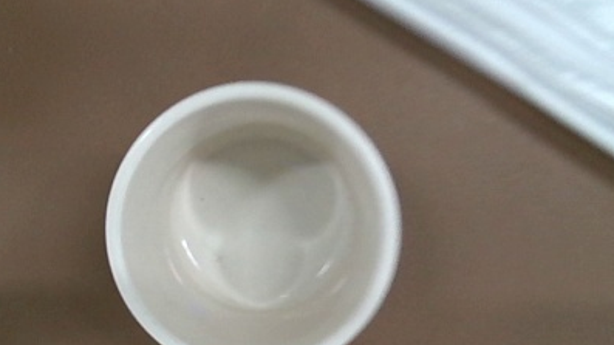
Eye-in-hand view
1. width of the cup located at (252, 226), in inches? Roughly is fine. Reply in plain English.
The cup located at (252, 226) has a width of 4 inches.
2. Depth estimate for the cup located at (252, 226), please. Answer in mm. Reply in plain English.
The range from the camera to the cup located at (252, 226) is 260 millimeters.
